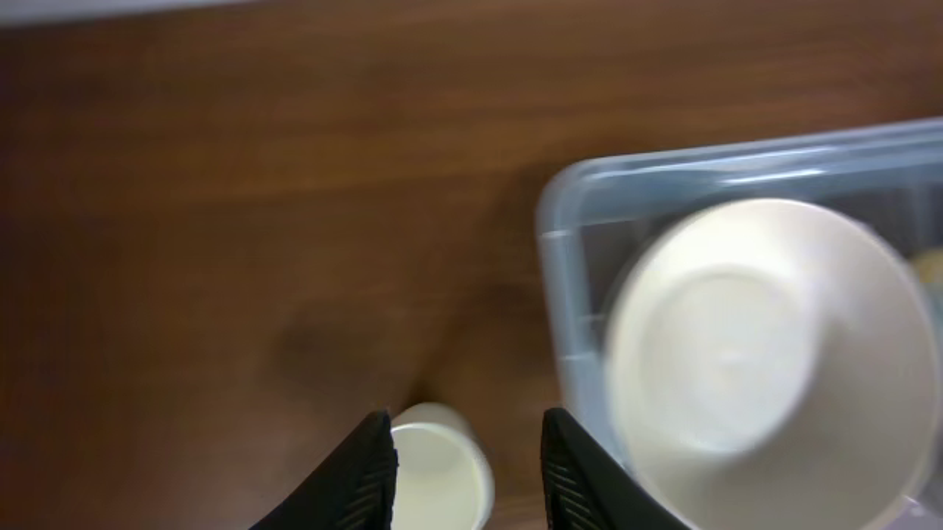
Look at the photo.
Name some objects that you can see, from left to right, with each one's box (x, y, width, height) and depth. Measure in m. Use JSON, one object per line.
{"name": "white cup", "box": [392, 403, 102, 127], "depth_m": 0.344}
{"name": "clear plastic bin", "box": [538, 119, 405, 349], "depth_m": 0.348}
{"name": "white bowl", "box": [606, 199, 334, 331], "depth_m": 0.324}

